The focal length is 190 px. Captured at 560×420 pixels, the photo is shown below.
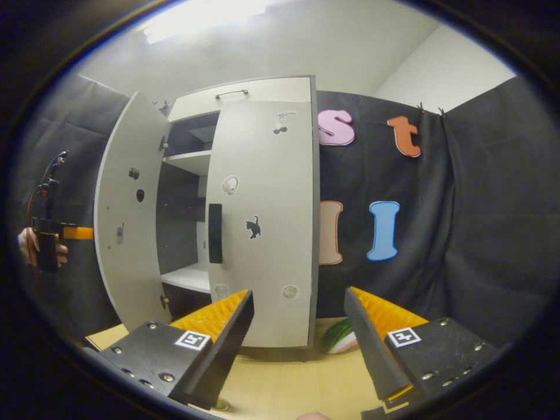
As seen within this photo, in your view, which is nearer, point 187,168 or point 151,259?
point 151,259

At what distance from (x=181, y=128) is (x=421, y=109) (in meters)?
1.293

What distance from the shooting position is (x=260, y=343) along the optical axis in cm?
42.8

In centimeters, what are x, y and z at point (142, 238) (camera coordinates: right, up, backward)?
(-41.0, -9.2, -43.9)

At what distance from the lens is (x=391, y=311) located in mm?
91

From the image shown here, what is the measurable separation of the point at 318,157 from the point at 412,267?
0.816 metres

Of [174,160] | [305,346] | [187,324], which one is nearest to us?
[187,324]

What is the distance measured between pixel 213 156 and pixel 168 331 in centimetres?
48.9

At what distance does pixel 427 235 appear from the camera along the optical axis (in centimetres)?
71.6

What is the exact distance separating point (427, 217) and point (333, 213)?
506 mm

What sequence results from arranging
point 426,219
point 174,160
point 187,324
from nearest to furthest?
point 187,324, point 174,160, point 426,219

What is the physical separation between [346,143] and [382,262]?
0.677 meters

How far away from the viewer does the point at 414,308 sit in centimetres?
74.0

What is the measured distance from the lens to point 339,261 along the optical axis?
79.3 cm

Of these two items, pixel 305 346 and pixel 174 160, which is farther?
pixel 174 160

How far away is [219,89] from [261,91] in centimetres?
16.8

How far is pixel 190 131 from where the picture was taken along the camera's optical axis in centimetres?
61.9

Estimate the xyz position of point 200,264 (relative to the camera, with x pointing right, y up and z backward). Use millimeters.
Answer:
(-359, -272, -754)

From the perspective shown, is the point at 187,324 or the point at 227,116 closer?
the point at 187,324

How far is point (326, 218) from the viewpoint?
2.574 feet

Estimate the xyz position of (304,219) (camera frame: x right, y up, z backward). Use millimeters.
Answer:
(59, -26, -439)

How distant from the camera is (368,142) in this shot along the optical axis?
0.776 metres

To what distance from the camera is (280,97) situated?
474 mm
